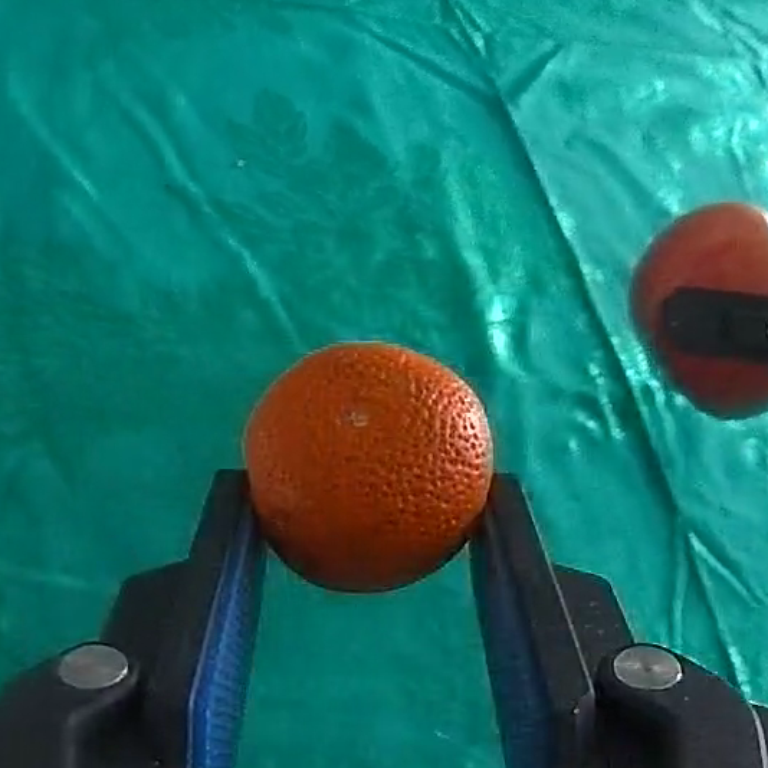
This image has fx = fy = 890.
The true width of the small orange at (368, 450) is 0.032 meters.
